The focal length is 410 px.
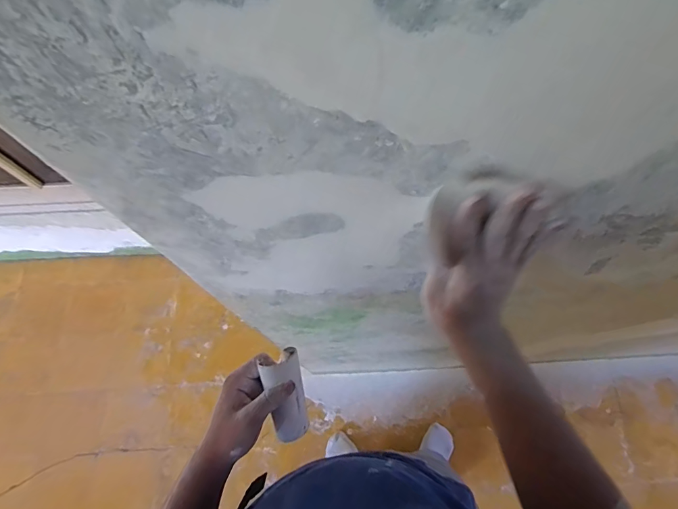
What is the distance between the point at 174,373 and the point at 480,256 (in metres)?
1.460

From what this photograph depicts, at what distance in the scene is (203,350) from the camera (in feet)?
5.117

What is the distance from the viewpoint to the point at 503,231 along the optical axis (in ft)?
1.041

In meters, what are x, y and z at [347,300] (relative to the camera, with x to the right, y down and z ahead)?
(0.013, 0.064, 0.563)

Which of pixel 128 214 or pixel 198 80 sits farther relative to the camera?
pixel 128 214

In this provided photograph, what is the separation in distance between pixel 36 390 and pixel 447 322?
5.776 ft

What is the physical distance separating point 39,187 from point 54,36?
4.304 feet

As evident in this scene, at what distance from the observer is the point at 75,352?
5.201 ft

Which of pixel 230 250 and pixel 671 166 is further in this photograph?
pixel 230 250

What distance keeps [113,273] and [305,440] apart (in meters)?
0.973

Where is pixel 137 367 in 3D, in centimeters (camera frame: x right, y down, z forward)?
(-71.7, 40.7, 152.9)

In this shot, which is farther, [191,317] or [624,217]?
[191,317]

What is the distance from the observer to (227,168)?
261 millimetres

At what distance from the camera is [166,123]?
22.3 cm

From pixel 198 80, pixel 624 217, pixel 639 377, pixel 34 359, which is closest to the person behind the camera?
pixel 198 80

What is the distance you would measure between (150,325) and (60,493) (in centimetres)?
57.1

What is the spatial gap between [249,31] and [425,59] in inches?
3.02

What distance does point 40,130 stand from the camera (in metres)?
0.227

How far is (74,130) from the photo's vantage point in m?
0.227

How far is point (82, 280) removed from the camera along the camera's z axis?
1.667 m

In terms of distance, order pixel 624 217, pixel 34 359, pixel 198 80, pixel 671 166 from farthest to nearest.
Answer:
pixel 34 359 > pixel 624 217 > pixel 671 166 > pixel 198 80

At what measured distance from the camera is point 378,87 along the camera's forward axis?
199 millimetres

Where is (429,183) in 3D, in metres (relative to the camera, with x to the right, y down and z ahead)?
(0.064, -0.049, 0.284)
